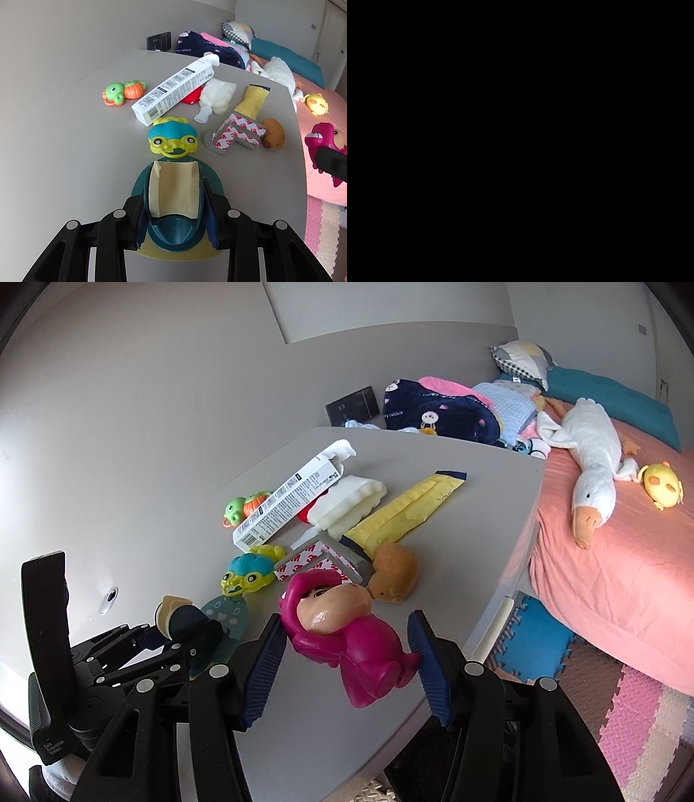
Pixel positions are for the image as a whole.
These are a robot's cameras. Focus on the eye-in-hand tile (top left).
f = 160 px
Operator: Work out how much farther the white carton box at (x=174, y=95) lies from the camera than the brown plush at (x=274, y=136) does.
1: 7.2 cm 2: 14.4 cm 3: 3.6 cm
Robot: 3
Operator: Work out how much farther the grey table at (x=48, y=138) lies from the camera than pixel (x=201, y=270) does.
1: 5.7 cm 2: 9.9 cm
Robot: 2
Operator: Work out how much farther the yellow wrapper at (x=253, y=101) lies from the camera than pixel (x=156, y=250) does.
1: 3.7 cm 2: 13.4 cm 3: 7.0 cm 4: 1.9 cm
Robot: 2
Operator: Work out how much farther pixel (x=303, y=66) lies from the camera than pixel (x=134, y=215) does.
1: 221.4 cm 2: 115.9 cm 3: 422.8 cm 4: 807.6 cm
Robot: 2
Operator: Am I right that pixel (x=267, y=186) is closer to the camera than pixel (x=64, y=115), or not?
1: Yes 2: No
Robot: 1
